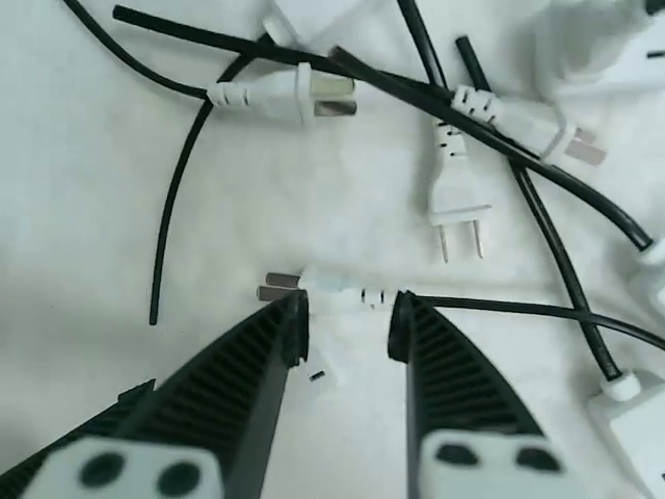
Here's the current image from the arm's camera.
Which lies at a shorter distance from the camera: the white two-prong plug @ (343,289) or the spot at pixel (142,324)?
white two-prong plug @ (343,289)

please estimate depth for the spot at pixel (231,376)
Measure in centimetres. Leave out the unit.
9.7

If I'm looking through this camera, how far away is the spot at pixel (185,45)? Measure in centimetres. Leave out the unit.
18.8

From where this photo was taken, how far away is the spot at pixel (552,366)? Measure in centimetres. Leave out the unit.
18.1

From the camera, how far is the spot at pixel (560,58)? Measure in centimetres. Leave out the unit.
14.9

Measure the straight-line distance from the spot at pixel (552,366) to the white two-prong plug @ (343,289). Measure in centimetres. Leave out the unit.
8.5

